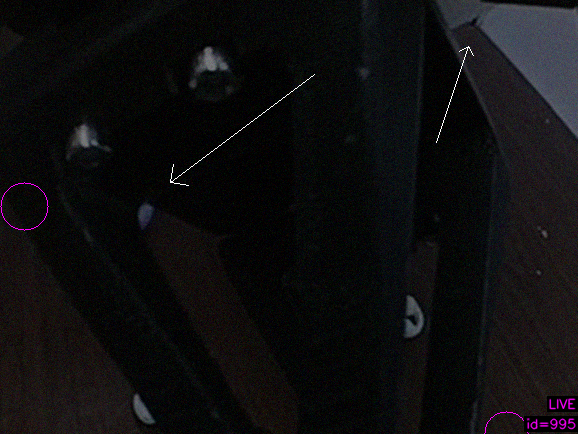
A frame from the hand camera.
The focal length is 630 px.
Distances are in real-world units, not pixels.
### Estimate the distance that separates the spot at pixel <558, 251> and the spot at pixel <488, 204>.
About 43 cm apart.

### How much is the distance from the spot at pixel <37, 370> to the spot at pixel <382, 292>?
The distance is about 28 cm.

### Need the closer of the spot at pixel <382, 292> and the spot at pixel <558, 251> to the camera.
I'd say the spot at pixel <382, 292>.

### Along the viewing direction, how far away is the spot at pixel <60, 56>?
Around 8 cm.

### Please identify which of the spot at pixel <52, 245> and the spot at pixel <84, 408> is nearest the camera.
Closer: the spot at pixel <52, 245>

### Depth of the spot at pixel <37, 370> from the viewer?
Depth: 30 cm.

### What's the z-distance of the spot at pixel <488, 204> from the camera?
12 cm from the camera.

